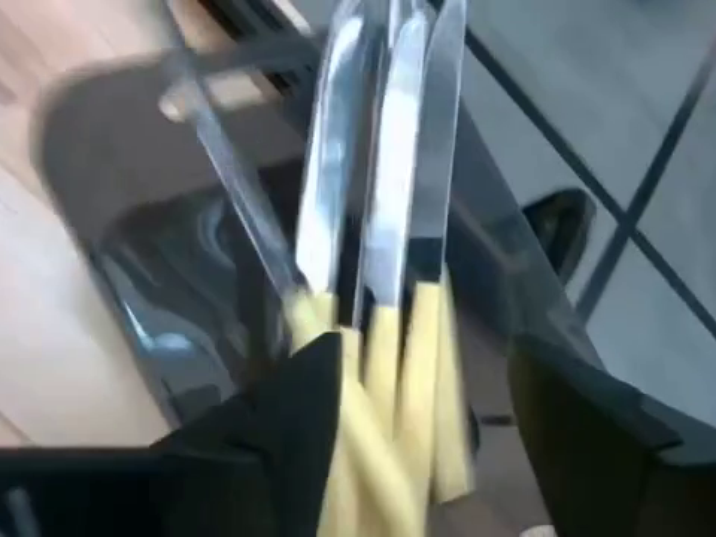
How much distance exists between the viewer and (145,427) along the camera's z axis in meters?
0.18

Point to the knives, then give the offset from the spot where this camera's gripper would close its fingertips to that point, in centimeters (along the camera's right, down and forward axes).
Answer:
(376,297), offset (-1.0, -0.8, 6.6)

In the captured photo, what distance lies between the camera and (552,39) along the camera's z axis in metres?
1.84

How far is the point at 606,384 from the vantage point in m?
0.08

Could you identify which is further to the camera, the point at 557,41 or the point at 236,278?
the point at 557,41

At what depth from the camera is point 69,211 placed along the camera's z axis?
0.621ft

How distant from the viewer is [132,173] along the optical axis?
205 mm

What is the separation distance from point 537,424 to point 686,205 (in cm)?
229.3

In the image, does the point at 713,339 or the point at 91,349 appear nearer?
the point at 91,349

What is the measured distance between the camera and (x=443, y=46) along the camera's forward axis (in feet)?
0.58

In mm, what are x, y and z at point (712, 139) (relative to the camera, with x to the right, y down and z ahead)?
(1667, -608, 2173)

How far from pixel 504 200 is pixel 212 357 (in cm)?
13.3

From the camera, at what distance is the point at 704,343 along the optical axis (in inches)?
68.30

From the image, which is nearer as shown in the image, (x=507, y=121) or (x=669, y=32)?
(x=507, y=121)

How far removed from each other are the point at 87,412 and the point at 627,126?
218.4cm

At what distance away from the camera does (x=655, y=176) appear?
1889 millimetres

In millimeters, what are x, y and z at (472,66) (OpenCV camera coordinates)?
(386, -682, 1614)
